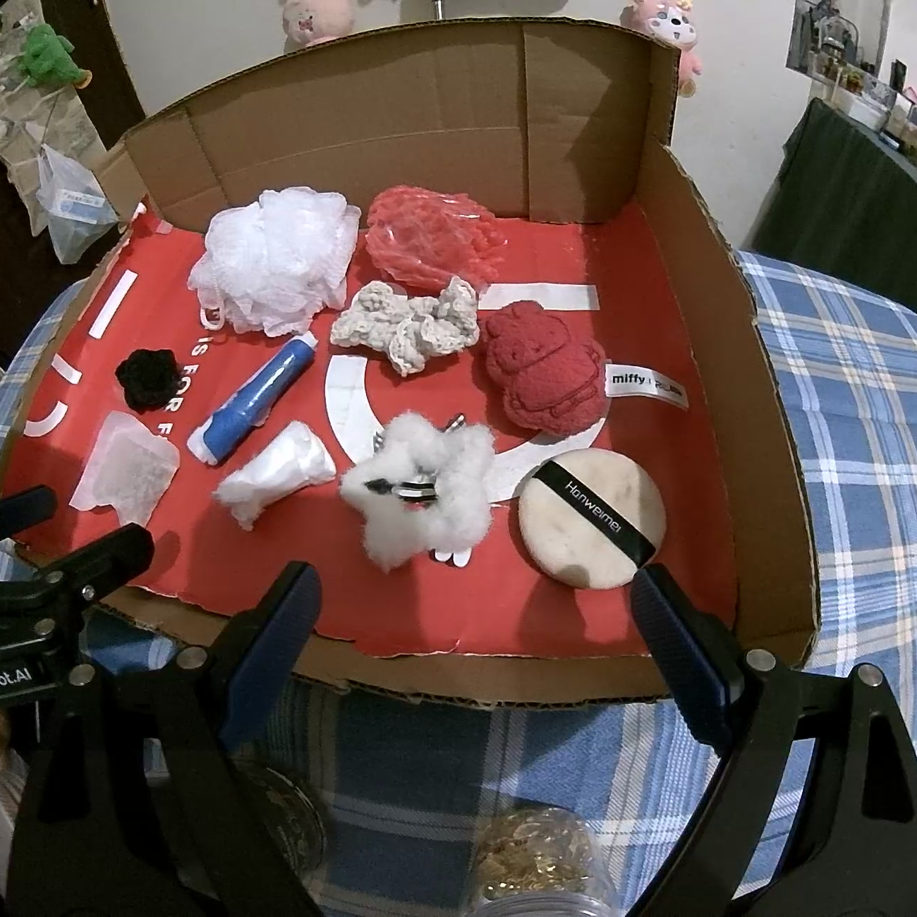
(1) As the camera sees it, how much left or right, up or down, and forward or back does the white pouf at (561,517) need to travel to get to the dark red plush toy at (549,374)?
[1] 0.3 cm left, 5.2 cm down, 0.7 cm forward
[2] 0.3 cm left, 5.2 cm up, 0.7 cm forward
Solution: [2]
(2) Would the dark red plush toy turn out too wide for fingers spreading to 8 cm?
[1] No
[2] Yes
Solution: [1]
(3) Vertical direction only, in the image: which way is the red pouf at (424,237) from the white pouf at (561,517), up or down?
[1] up
[2] down
Solution: [1]
